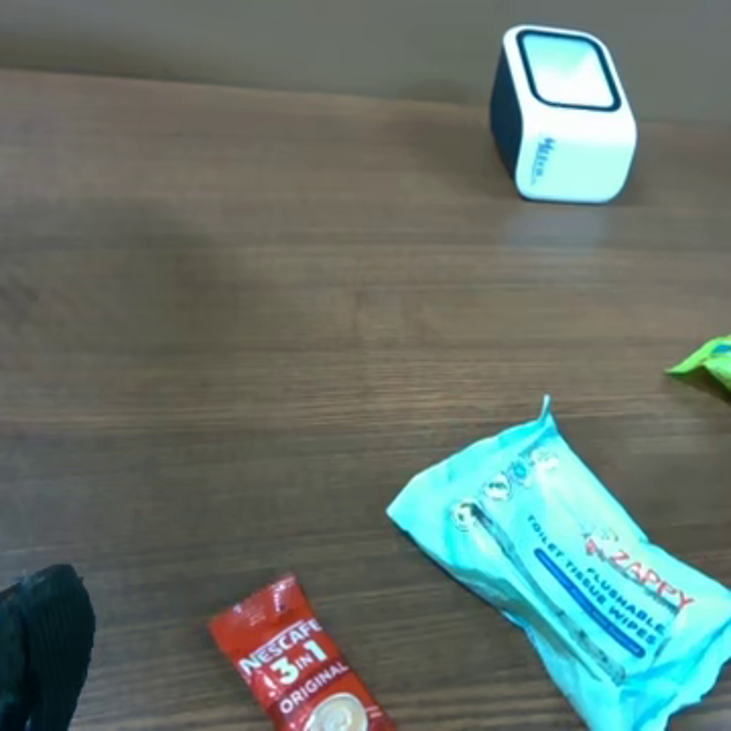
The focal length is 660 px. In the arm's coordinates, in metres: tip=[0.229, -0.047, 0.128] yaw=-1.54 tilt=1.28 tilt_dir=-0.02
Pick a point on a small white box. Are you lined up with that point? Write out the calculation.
Small white box: at (561, 110)
Spot straight below the gripper: below the image
Gap right in the image ≈ 0.106 m
Gap up in the image ≈ 0.417 m
Image right, in the arm's axes = (cos(yaw), sin(yaw)) = (cos(-1.54), sin(-1.54)) = (0.031, -1.000)
Image up, in the arm's axes = (-sin(yaw), cos(yaw)) = (1.000, 0.031)
Move = gap right × image right + gap up × image up = 0.106 × (0.031, -1.000) + 0.417 × (1.000, 0.031) = (0.420, -0.093) m
Target = tip + move = (0.229, -0.047) + (0.420, -0.093) = (0.649, -0.140) m
Length of the move = √(0.420² + (-0.093)²) = 0.430 m
Lined up (within 0.02 m)? 0.430 ≥ 0.02, so no
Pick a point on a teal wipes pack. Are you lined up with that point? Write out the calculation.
Teal wipes pack: at (506, 510)
Spot straight below the gripper: below the image
Gap right in the image ≈ 0.049 m
Gap up in the image ≈ 0.101 m
Image right, in the arm's axes = (cos(yaw), sin(yaw)) = (cos(-1.54), sin(-1.54)) = (0.031, -1.000)
Image up, in the arm's axes = (-sin(yaw), cos(yaw)) = (1.000, 0.031)
Move = gap right × image right + gap up × image up = 0.049 × (0.031, -1.000) + 0.101 × (1.000, 0.031) = (0.103, -0.046) m
Target = tip + move = (0.229, -0.047) + (0.103, -0.046) = (0.332, -0.093) m
Length of the move = √(0.103² + (-0.046)²) = 0.113 m
Lined up (within 0.02 m)? 0.113 ≥ 0.02, so no
